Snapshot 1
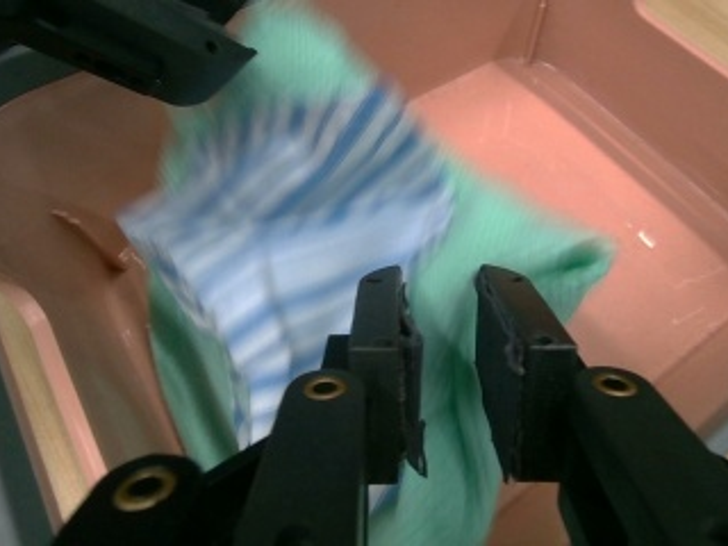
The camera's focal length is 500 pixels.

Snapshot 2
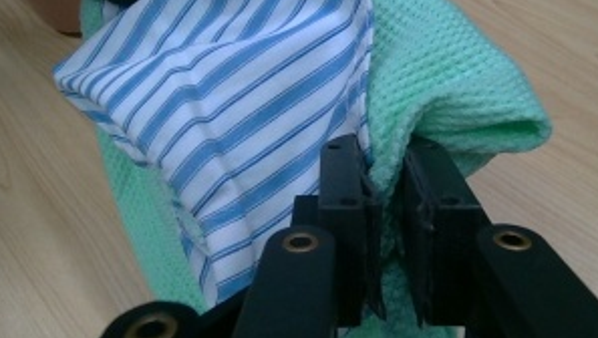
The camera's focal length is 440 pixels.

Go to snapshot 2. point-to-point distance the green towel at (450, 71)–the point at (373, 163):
2.6 cm
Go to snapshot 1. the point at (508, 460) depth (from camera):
7.1 cm
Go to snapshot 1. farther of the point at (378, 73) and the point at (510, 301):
the point at (378, 73)
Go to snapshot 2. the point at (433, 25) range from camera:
9.5 cm
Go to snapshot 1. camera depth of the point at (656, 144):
22.6 cm
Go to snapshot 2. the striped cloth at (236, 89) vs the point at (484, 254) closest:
the point at (484, 254)
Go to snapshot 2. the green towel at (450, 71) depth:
8.9 cm
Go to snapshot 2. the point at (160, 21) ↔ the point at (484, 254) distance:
10.4 cm
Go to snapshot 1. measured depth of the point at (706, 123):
20.3 cm
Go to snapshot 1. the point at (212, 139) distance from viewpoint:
12.8 cm
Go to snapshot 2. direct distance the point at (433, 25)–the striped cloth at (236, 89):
4.9 cm
